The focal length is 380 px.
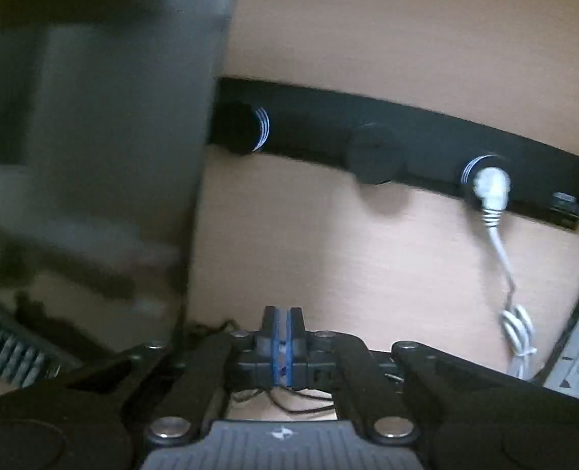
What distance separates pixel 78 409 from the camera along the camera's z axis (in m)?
0.054

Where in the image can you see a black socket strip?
(405,147)

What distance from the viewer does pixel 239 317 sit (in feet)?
1.471

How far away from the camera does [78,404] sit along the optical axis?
5.5cm

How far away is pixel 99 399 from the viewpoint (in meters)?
0.059

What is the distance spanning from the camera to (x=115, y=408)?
5.7cm

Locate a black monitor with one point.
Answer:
(50, 137)

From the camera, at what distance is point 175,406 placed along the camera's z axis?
61mm
